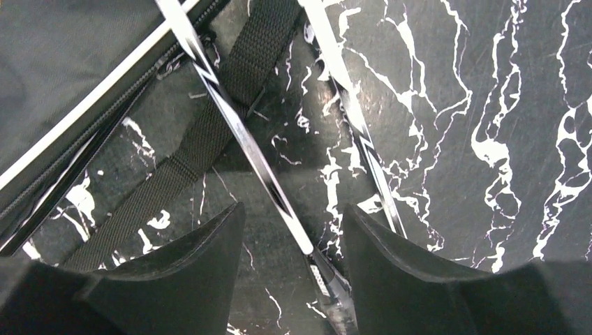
Say whether the point at (163, 206) sits closer to the lens than the point at (315, 39) does. Reply YES or NO.
=> NO
Say whether the point at (172, 282) sits closer to the lens than the point at (125, 162) does. Reply YES or NO.
=> YES
Need depth of the point at (44, 236) from the camera.
=> about 0.181 metres
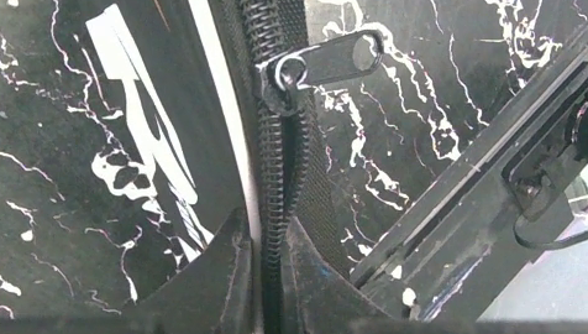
Say whether the point at (73, 290) sits closer to the lens than the point at (374, 226) does. Reply YES or NO.
=> YES
Say whether the point at (399, 210) sits closer to the lens than the point at (147, 269) does. Reply YES or NO.
=> NO
Need depth of the point at (339, 285) from the camera.
=> about 0.093 metres
